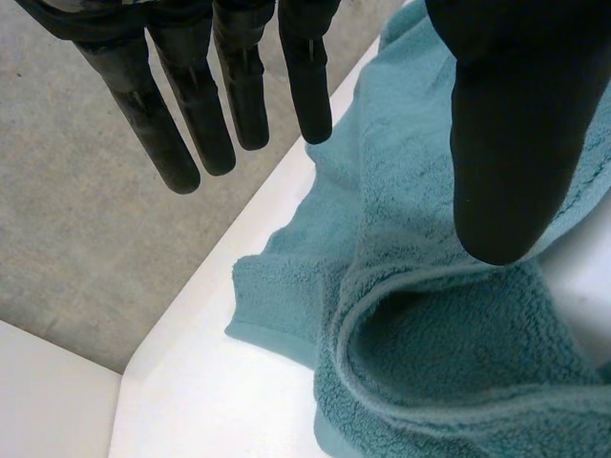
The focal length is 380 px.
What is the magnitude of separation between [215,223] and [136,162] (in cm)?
16.0

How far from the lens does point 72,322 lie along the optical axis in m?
0.615

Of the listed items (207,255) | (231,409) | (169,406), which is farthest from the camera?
(207,255)

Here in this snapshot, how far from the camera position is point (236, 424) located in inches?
11.28

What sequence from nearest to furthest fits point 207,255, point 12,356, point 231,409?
point 231,409
point 12,356
point 207,255

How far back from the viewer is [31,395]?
482 millimetres

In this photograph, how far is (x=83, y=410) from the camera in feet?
1.680

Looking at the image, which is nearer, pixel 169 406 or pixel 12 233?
pixel 169 406

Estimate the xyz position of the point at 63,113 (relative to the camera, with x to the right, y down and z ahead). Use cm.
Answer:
(-35.9, -17.7, 54.9)

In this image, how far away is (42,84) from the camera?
534 mm

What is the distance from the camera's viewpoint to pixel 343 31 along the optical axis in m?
0.671

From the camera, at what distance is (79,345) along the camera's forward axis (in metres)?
0.626

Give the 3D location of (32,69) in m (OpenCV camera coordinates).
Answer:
(-0.387, -0.231, 0.526)

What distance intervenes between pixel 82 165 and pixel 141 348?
12.42 inches

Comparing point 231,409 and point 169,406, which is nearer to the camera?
point 231,409

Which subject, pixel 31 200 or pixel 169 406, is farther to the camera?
pixel 31 200

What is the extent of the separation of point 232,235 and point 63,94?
0.322 meters

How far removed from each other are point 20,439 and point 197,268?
12.79 inches

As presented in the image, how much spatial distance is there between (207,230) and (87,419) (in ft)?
1.068

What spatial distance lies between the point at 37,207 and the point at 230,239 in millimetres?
293

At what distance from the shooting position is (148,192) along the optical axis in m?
0.614

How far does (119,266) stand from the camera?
0.622 metres

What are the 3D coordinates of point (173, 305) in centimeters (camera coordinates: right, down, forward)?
(-23.1, 12.8, 64.8)
